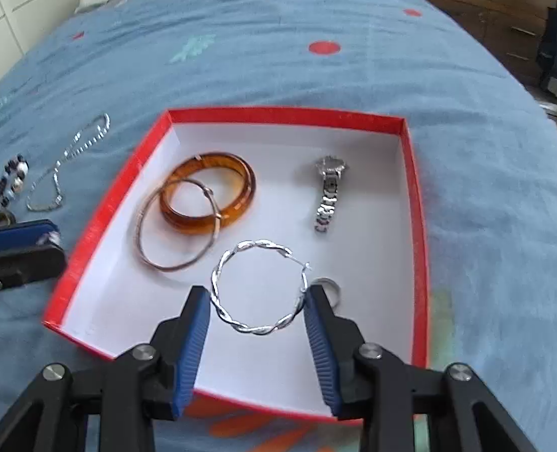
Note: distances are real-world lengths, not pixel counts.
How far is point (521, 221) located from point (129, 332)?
0.29 metres

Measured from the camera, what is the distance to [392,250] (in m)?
0.19

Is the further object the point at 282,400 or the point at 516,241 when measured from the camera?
the point at 516,241

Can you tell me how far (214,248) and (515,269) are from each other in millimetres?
209

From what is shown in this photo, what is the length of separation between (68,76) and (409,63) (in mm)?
574

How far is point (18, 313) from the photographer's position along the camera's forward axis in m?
0.18

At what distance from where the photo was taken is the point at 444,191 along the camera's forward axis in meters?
0.21

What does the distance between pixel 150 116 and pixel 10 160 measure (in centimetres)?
23.0

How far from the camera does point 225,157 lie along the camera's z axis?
0.24 metres

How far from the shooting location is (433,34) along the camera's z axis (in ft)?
1.32

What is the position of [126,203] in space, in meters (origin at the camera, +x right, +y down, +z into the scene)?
(-0.114, -0.016, 0.213)

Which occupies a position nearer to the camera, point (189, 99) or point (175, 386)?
point (175, 386)

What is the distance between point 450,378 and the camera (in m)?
0.07

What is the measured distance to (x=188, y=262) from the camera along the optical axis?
0.650 ft

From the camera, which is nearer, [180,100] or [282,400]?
[282,400]

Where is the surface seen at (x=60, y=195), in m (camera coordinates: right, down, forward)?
(-0.209, -0.027, 0.242)

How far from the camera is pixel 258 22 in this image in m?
0.45
